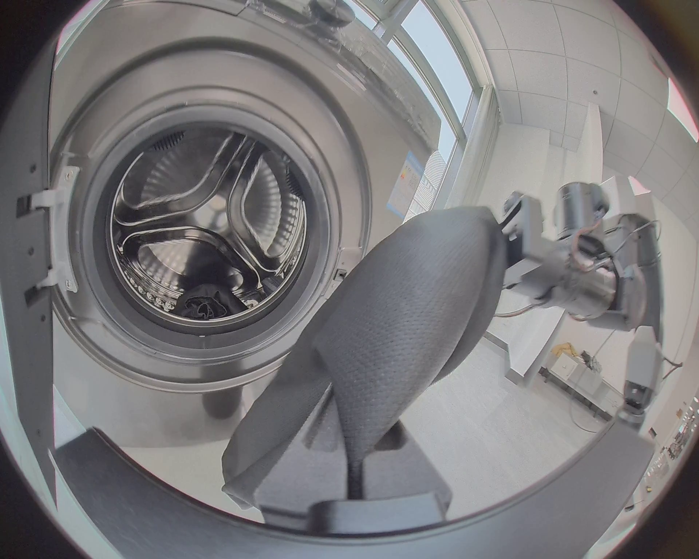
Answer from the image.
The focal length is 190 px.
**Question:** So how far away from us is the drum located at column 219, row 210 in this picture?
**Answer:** approx. 379 millimetres

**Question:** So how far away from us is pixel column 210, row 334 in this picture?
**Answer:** approx. 270 millimetres

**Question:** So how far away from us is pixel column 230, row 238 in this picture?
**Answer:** approx. 431 millimetres

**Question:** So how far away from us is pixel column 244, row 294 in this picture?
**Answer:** approx. 521 millimetres

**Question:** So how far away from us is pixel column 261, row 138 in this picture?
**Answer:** approx. 160 millimetres

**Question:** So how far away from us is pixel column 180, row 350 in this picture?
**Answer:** approx. 199 millimetres

